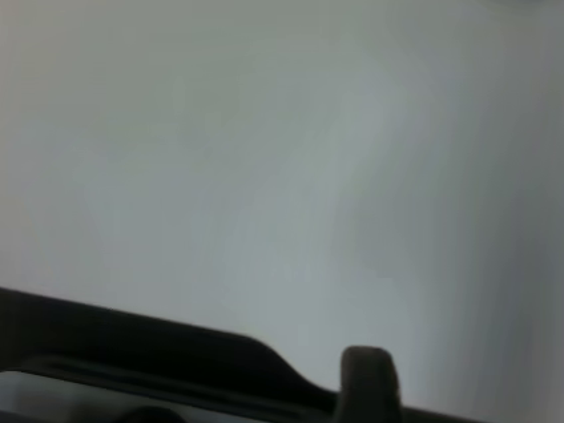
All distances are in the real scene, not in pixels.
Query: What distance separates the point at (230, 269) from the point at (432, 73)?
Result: 18.0 cm
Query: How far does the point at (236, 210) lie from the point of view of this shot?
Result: Around 52.7 cm.
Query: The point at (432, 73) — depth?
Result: The depth is 50.6 cm.
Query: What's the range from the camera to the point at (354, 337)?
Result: About 52.6 cm.
